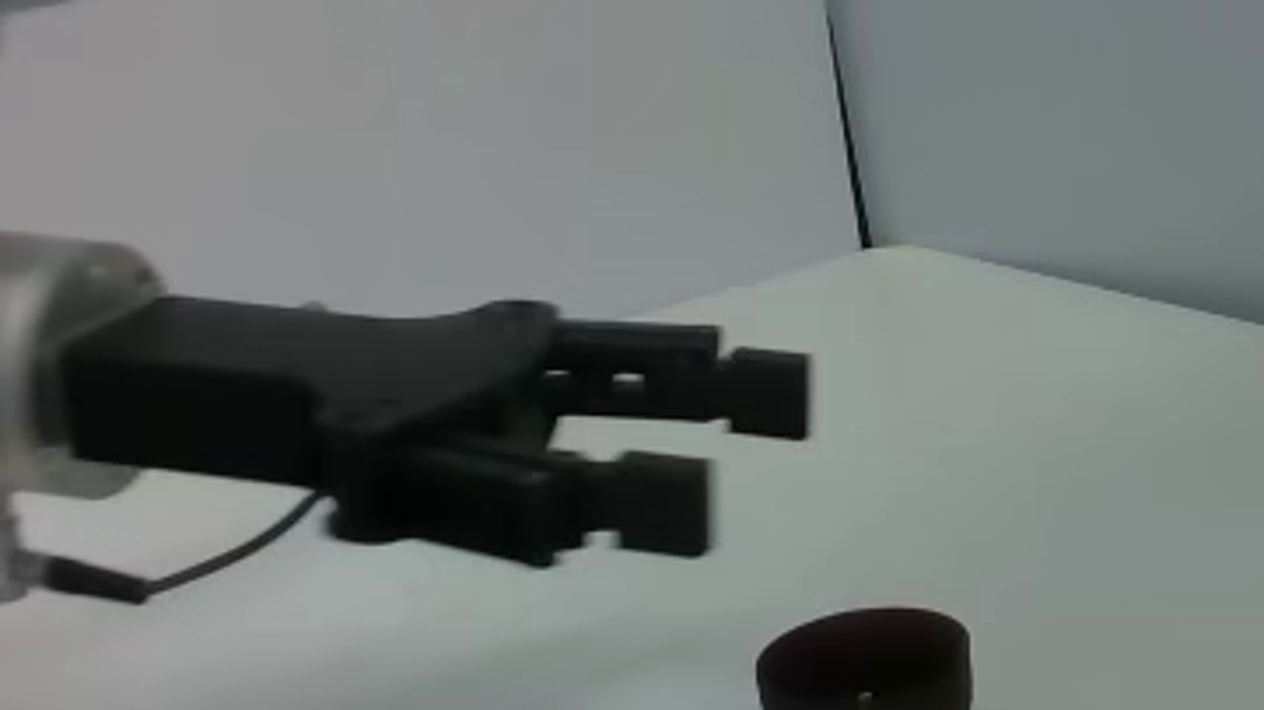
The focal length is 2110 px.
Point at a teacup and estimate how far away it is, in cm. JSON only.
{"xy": [870, 690], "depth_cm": 50.7}
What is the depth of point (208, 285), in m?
0.849
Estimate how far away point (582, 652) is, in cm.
59.6
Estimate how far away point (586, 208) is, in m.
0.928
